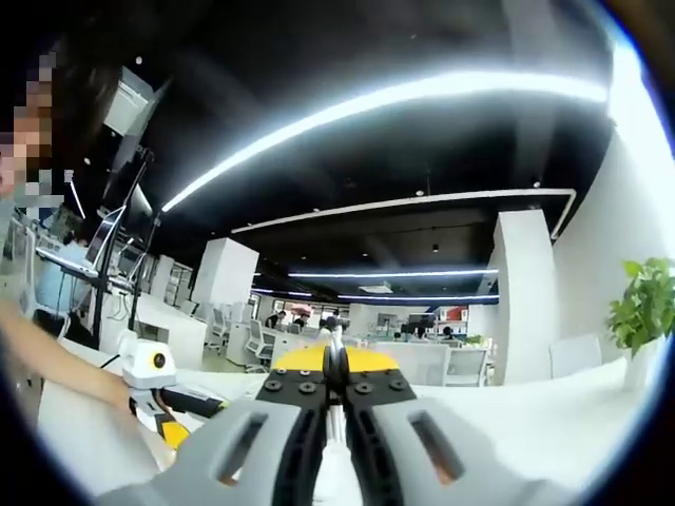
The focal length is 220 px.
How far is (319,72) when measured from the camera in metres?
1.53

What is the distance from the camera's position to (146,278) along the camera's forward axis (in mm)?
4446

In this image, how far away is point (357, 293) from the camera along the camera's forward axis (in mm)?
4947

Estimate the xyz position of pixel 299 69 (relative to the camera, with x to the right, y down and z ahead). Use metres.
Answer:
(-0.340, -1.640, 1.491)

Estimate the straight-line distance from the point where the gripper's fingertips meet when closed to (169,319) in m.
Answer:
2.13

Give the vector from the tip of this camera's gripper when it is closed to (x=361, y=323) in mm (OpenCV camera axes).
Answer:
(538, 1574, 4659)

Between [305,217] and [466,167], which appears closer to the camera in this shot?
[466,167]

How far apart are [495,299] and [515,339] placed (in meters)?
2.87

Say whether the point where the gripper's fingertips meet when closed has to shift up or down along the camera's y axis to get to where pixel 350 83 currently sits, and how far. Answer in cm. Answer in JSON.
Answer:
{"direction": "up", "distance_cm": 158.9}

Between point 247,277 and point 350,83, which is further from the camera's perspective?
point 247,277

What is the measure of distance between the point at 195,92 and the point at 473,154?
10.766 feet

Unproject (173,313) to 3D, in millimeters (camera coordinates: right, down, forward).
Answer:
(-1671, 648, 1762)

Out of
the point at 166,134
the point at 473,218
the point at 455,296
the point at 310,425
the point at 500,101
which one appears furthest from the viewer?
the point at 455,296

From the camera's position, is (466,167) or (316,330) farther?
(316,330)

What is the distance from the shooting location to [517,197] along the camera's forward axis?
2340 millimetres

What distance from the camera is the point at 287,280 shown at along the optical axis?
5.13 meters

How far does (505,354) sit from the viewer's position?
6.575 feet

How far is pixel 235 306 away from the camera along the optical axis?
3914mm

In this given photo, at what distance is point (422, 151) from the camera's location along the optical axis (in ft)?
7.49

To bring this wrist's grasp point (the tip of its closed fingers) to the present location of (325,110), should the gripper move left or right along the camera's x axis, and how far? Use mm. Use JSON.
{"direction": "left", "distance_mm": 108}

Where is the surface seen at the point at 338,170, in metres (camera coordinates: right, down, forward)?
(0.017, -1.050, 2.781)

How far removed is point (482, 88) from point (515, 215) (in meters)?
2.21

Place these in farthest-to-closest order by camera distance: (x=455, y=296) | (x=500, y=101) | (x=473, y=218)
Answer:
(x=455, y=296), (x=473, y=218), (x=500, y=101)

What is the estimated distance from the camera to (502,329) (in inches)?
91.50

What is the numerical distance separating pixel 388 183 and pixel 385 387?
3054 mm

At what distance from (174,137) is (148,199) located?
2504 millimetres

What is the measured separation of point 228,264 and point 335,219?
2.68m
